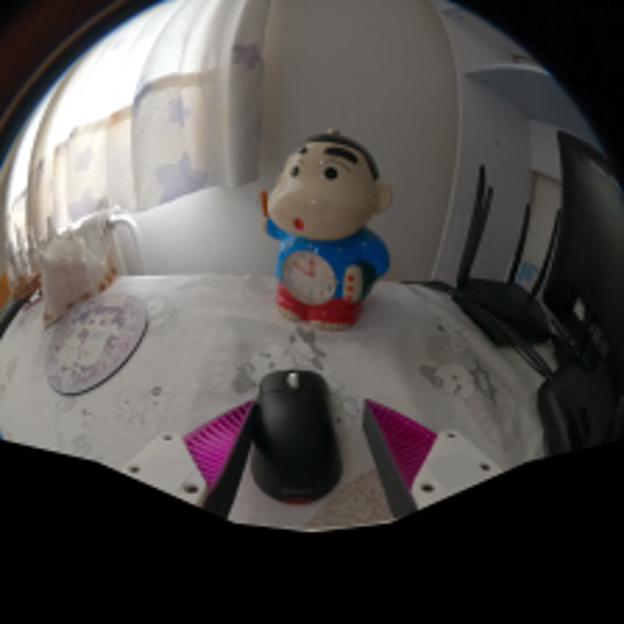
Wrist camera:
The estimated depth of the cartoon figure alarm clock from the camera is 19.6 centimetres.
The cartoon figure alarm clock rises 20.5 centimetres from the table.
